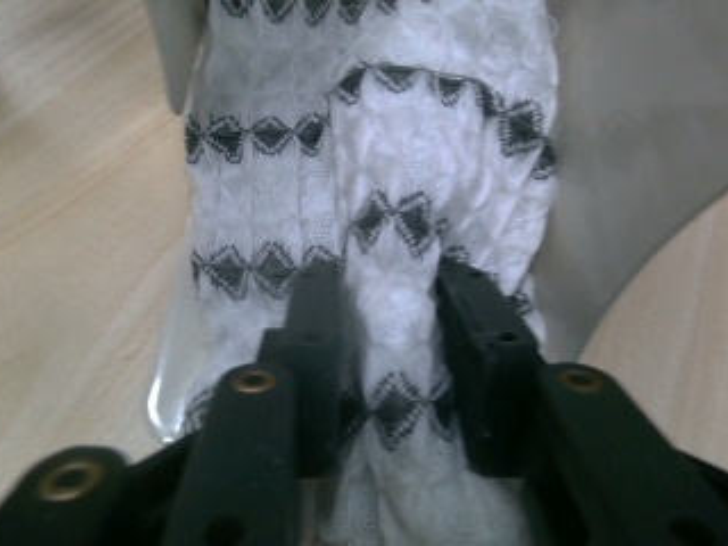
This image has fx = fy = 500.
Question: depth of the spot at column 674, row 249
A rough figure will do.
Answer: Close to 0.15 meters.

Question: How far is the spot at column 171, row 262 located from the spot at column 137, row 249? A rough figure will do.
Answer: Just about 0.01 meters.

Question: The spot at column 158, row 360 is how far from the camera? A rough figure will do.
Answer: Approximately 0.11 meters.

